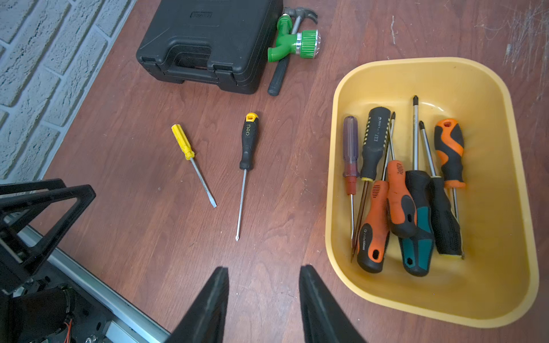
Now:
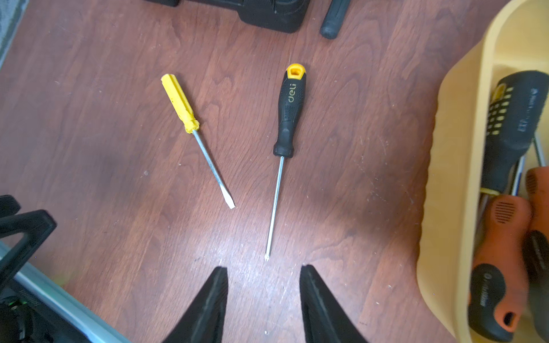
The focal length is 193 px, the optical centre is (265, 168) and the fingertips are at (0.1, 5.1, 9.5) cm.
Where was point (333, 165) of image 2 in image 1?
[279, 173]
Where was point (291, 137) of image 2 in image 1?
[251, 157]
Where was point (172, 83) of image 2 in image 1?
[177, 129]
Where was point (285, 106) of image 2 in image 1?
[244, 138]
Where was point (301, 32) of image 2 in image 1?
[257, 93]
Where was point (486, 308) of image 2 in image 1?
[364, 251]
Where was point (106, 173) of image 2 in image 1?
[133, 191]
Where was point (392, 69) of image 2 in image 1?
[312, 111]
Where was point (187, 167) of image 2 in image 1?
[186, 182]
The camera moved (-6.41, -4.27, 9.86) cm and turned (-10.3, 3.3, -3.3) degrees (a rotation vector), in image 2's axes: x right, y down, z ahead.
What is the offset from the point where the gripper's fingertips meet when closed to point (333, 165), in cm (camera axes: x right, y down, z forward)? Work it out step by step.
Match in image 1: (279, 173)
Lens distortion: small
With the camera's turn undone = (279, 173) rotated by (10.3, -3.3, 3.3) degrees = (269, 139)
Parallax in x = 269 − 333 = -64 px
Pixels from centre = 269 − 265 = 4 px
Depth = (focal length × move right − pixels from centre × move ahead) / parallax = (193 × (-6.41) − 4 × 9.86) / (-64) = (-1237.13 − 39.44) / (-64) = -1276.57 / (-64) = 19.9 cm
Right of the camera = (x − centre x) × depth / focal length = (333 − 265) × 19.9 / 193 = 7.0 cm
Down from the camera = (y − centre y) × depth / focal length = (165 − 168) × 19.9 / 193 = -0.3 cm
From the fingertips = (right, down, depth) − fingertips = (7.0, -0.3, 19.9) − (0.1, 5.1, 9.5) = (6.9, -5.4, 10.4) cm
Between the fingers? no
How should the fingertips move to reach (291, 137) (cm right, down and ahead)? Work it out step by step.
Match in image 1: (251, 157)
Lens distortion: small
With the camera's turn undone = (251, 157) rotated by (10.3, -3.3, 3.3) degrees = (241, 120)
Parallax in x = 241 − 291 = -50 px
Pixels from centre = 241 − 265 = -24 px
Depth = (focal length × move right − pixels from centre × move ahead) / parallax = (193 × (-6.41) − (-24) × 9.86) / (-50) = (-1237.13 − (-236.64)) / (-50) = -1000.49 / (-50) = 20.0 cm
Right of the camera ≈ 2.7 cm
Down from the camera ≈ -3.0 cm
From the fingertips = (right, down, depth) − fingertips = (2.7, -3.0, 20.0) − (0.1, 5.1, 9.5) = (2.6, -8.1, 10.5) cm
Between the fingers? no
